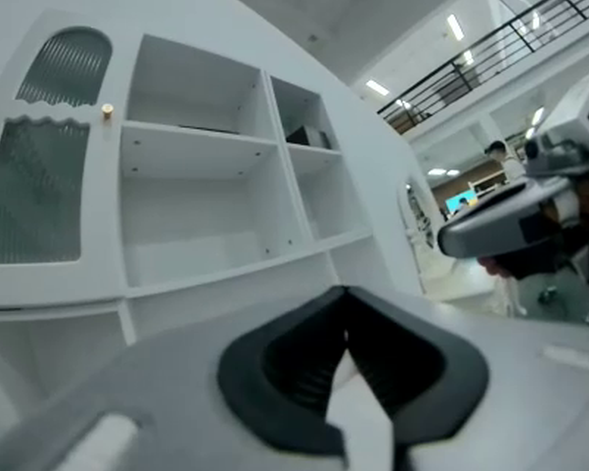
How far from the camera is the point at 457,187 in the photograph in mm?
6261

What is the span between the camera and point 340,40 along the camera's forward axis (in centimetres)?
359.7

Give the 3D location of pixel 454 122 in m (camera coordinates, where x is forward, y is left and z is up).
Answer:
(2.872, -2.770, 1.864)

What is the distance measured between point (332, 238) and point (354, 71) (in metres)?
5.282

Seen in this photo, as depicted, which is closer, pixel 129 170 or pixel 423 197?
pixel 129 170

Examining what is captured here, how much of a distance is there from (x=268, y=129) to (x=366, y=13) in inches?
196.26

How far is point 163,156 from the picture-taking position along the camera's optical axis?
0.523m

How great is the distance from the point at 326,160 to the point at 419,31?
17.853 ft

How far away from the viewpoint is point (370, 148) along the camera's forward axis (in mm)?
1495

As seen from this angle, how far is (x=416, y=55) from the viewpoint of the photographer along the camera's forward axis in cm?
368.3

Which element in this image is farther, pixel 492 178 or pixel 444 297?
pixel 492 178

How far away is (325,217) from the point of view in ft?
2.990

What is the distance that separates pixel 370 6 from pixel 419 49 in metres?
1.676

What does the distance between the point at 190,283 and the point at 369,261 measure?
601 millimetres

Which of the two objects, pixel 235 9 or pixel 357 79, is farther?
pixel 357 79

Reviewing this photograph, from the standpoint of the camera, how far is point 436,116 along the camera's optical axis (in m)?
3.056

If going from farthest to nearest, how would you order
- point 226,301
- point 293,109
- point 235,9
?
point 235,9, point 293,109, point 226,301

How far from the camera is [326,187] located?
2.878ft

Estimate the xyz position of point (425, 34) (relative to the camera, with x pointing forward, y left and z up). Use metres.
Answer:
(3.126, -2.901, 4.488)

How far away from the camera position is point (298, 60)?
1.285 metres

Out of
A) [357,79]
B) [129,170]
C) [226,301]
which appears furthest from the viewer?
[357,79]

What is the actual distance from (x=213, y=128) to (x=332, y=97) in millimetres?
1053

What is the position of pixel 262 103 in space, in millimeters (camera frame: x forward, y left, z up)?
(653, 121, 432)
